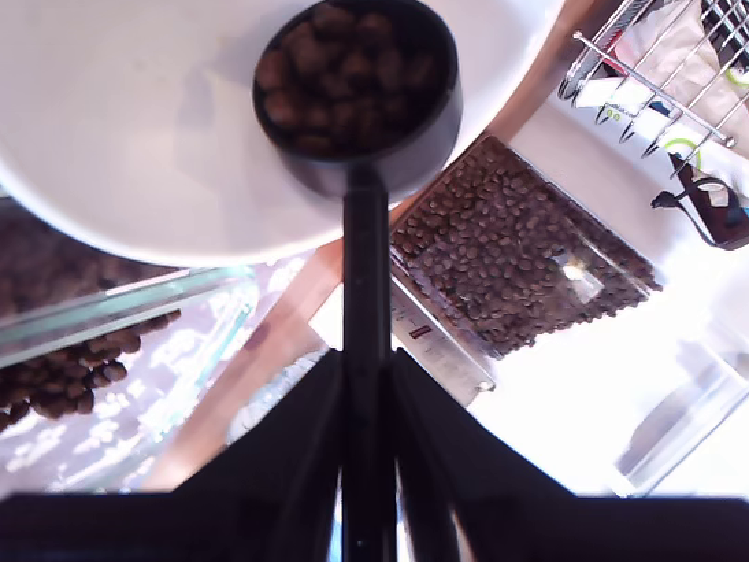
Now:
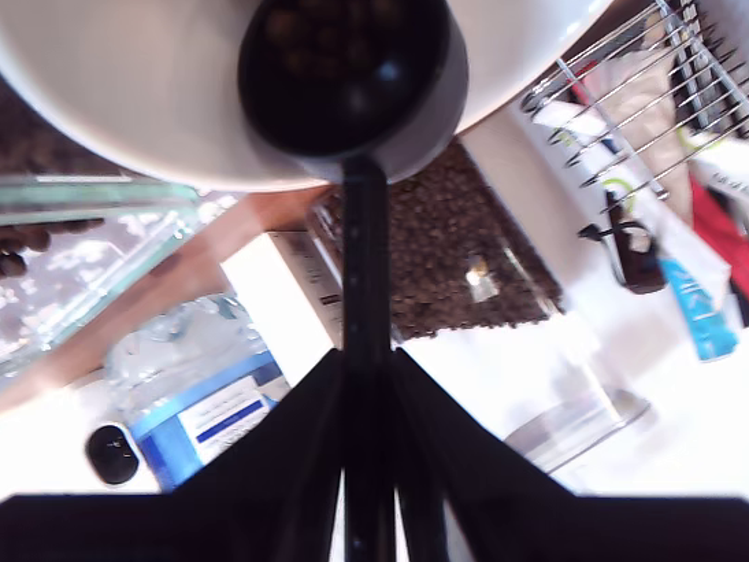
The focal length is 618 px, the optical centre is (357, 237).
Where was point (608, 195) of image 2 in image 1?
[673, 157]
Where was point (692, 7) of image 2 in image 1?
out of view
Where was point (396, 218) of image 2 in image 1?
[463, 237]
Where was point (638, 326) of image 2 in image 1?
[747, 282]
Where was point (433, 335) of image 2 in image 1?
[531, 343]
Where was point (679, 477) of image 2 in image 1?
out of view
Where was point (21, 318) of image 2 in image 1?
[137, 418]
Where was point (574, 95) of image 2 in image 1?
[610, 69]
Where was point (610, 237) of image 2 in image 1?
[686, 200]
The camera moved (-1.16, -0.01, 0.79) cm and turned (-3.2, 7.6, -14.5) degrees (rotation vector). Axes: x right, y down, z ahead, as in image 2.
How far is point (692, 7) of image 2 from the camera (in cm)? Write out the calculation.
In image 1: out of view, so can't triangulate
Depth ~ 48.1 cm
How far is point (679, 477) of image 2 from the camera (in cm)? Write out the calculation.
In image 1: out of view, so can't triangulate
Depth ~ 54.5 cm
